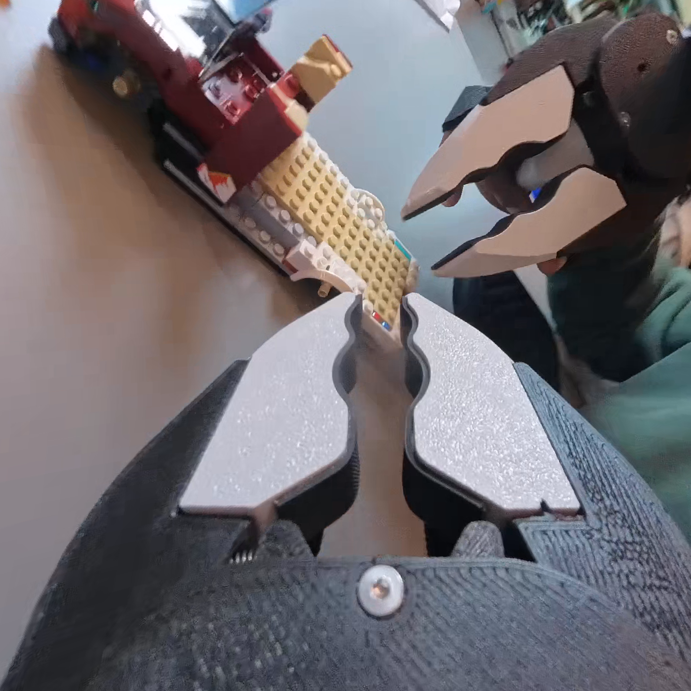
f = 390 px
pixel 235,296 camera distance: 6.5 in
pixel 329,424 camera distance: 3.1 in
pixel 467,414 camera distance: 3.1 in
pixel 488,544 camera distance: 2.3 in
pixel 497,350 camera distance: 3.8 in
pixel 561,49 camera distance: 6.0 in
